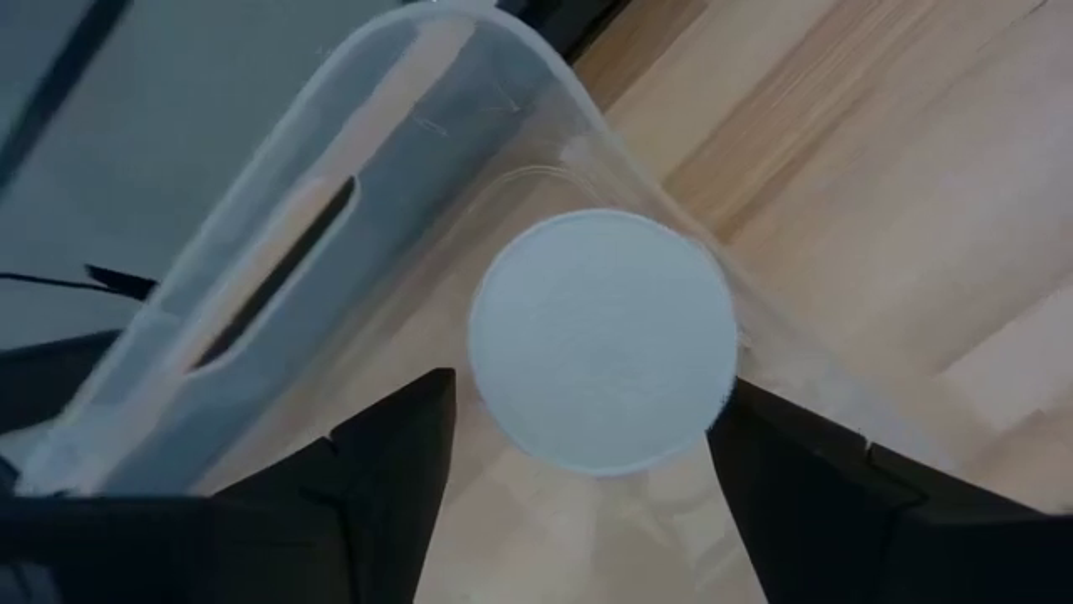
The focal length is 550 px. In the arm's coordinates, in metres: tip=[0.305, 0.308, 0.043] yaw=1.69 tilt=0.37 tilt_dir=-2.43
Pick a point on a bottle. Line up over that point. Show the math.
Bottle: pixel (599, 341)
Where the gripper would land: (590, 402)
Gap right in the picture ≈ 0.005 m
Gap up in the picture ≈ 0.016 m
Picture right, in the arm's axes = (cos(yaw), sin(yaw)) = (cos(1.69), sin(1.69)) = (-0.119, 0.993)
Picture up, in the arm's axes = (-sin(yaw), cos(yaw)) = (-0.993, -0.119)
Move = gap right × picture right + gap up × picture up = 0.005 × (-0.119, 0.993) + 0.016 × (-0.993, -0.119) = (-0.016, 0.003) m
Target = tip + move = (0.305, 0.308) + (-0.016, 0.003) = (0.289, 0.311) m
Length of the move = √((-0.016)² + 0.003²) = 0.016 m
Lined up before moving (within 0.02 m)? 0.016 < 0.02, so yes
